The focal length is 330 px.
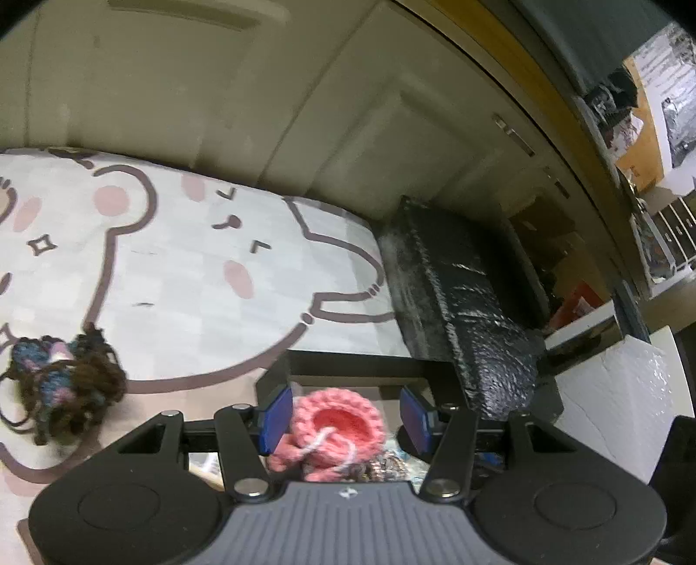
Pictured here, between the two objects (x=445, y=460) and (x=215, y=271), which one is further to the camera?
(x=215, y=271)

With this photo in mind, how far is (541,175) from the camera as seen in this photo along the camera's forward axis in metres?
0.435

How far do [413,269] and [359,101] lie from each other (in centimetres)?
23.6

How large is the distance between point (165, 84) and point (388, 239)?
38.4 centimetres

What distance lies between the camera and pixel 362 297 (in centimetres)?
44.0

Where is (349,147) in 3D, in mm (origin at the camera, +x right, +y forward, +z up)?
(-10, 381, 211)

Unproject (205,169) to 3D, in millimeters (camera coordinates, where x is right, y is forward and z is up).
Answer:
(-195, 354, 182)

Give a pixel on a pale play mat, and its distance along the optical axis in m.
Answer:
[182,278], 0.281 m

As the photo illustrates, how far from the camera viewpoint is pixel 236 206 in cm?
37.3

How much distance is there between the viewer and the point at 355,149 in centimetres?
38.4

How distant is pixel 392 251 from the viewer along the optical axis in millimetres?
482

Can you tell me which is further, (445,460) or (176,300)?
(176,300)

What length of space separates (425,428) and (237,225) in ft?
1.110

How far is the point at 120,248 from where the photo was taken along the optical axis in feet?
0.809

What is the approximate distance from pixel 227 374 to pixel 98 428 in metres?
0.127

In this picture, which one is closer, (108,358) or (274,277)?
(108,358)

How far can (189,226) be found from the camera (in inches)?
12.34

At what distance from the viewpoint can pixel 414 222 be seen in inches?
18.07
